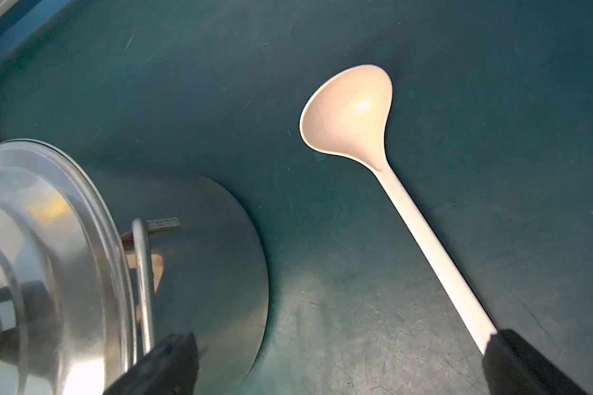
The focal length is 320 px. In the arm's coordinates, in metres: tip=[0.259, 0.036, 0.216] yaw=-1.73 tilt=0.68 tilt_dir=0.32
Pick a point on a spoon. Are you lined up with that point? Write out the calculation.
Spoon: at (345, 112)
Going straight down, the gripper lands at: (421, 268)
Gap right in the image ≈ -0.062 m
Gap up in the image ≈ 0.132 m
Image right, in the arm's axes = (cos(yaw), sin(yaw)) = (cos(-1.73), sin(-1.73)) = (-0.159, -0.987)
Image up, in the arm's axes = (-sin(yaw), cos(yaw)) = (0.987, -0.159)
Move = gap right × image right + gap up × image up = -0.062 × (-0.159, -0.987) + 0.132 × (0.987, -0.159) = (0.140, 0.040) m
Target = tip + move = (0.259, 0.036) + (0.140, 0.040) = (0.399, 0.076) m
Distance to move = √(0.140² + 0.040²) = 0.146 m
Lined up (within 0.02 m)? 0.146 ≥ 0.02, so no
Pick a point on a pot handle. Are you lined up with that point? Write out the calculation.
Pot handle: at (139, 227)
Going straight down, the gripper lands at: (421, 268)
Gap right in the image ≈ -0.161 m
Gap up in the image ≈ 0.034 m
Image right, in the arm's axes = (cos(yaw), sin(yaw)) = (cos(-1.73), sin(-1.73)) = (-0.159, -0.987)
Image up, in the arm's axes = (-sin(yaw), cos(yaw)) = (0.987, -0.159)
Move = gap right × image right + gap up × image up = -0.161 × (-0.159, -0.987) + 0.034 × (0.987, -0.159) = (0.059, 0.154) m
Target = tip + move = (0.259, 0.036) + (0.059, 0.154) = (0.318, 0.190) m
Distance to move = √(0.059² + 0.154²) = 0.165 m
Lined up (within 0.02 m)? 0.165 ≥ 0.02, so no
